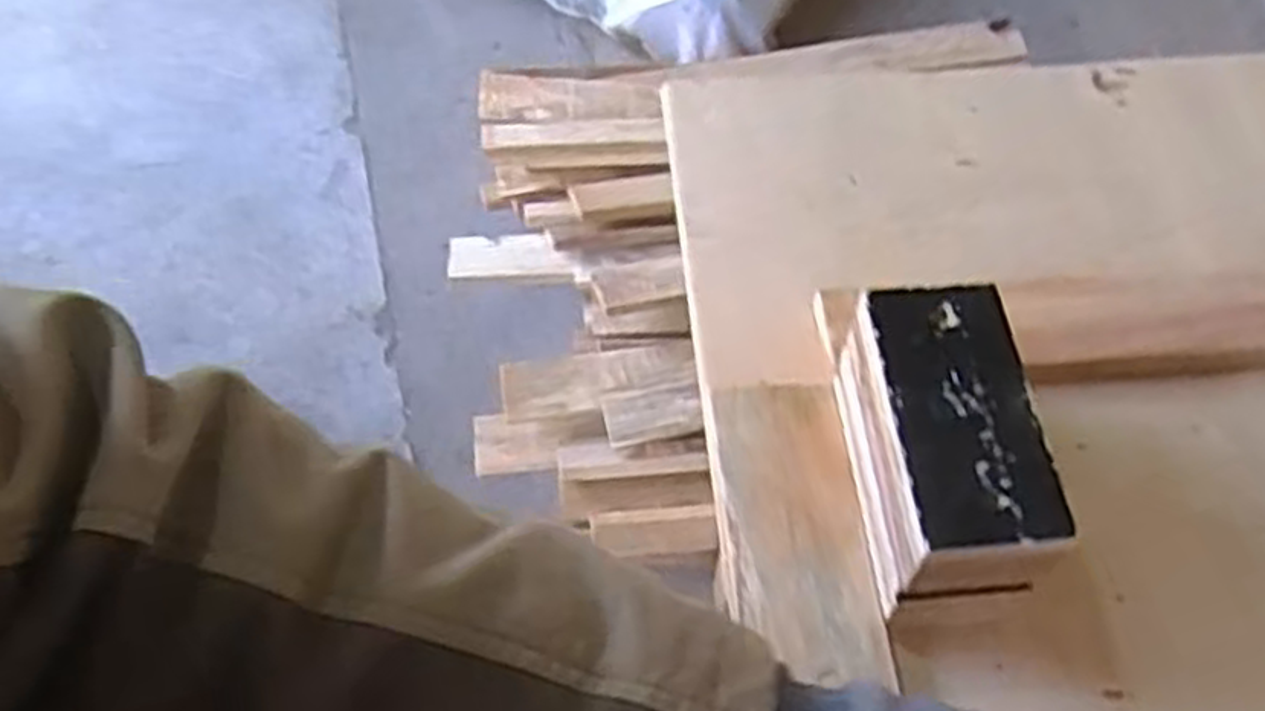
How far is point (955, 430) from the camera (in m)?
0.426
